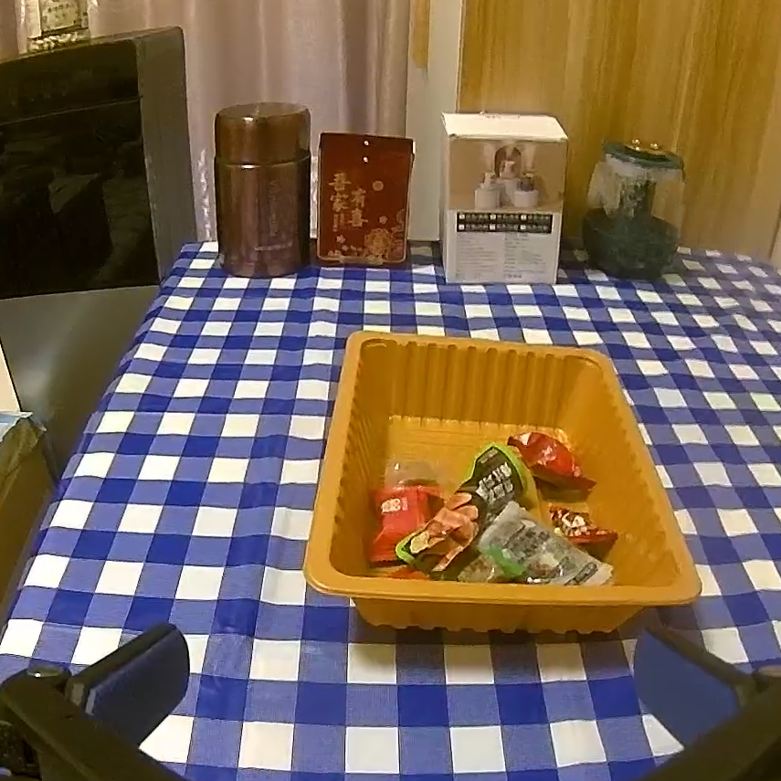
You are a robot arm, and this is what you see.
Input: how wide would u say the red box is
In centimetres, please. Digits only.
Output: 10.6
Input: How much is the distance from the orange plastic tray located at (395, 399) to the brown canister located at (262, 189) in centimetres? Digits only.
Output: 33.0
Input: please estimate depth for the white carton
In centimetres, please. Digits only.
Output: 70.7
